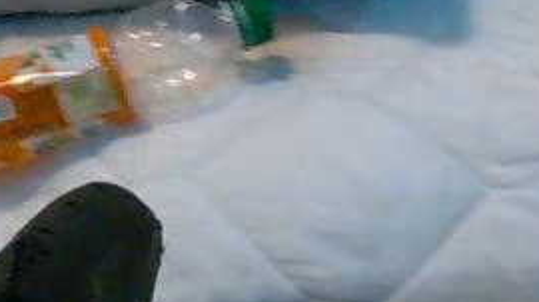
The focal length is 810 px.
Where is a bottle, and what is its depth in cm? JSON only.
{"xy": [166, 61], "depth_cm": 44.5}
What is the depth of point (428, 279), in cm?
36.9
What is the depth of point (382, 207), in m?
0.378
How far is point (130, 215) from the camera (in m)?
0.095
